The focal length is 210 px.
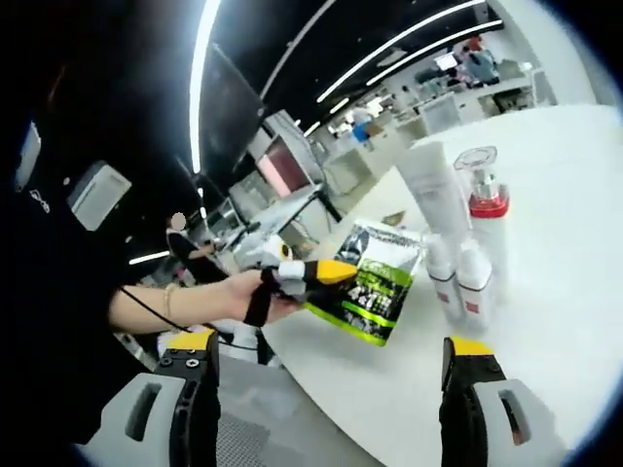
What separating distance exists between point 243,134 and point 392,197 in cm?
56.1

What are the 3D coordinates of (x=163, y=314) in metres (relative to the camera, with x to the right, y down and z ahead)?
(-0.254, 0.116, 0.235)

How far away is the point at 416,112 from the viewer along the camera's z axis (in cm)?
204.2

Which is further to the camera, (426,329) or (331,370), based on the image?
(331,370)

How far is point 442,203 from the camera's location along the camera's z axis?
163mm

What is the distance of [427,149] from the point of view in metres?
0.142

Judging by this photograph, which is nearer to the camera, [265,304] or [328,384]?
[328,384]

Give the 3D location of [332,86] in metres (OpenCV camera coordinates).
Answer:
(0.203, -3.867, 4.025)

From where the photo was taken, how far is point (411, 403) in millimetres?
147

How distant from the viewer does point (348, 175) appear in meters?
3.683

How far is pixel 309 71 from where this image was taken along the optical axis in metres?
3.141

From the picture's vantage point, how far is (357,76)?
3879mm

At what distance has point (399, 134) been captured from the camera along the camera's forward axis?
2244mm

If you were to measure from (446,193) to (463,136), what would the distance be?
0.760m

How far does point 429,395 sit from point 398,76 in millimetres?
5476

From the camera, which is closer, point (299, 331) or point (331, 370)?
point (331, 370)

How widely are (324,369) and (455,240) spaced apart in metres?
0.242

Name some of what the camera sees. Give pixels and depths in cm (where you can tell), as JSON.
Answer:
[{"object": "white table", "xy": [555, 321]}, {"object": "red band", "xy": [484, 209]}, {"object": "green-and-white pouch", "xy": [375, 287], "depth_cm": 23.2}, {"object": "white tube", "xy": [429, 190], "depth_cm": 16.6}]
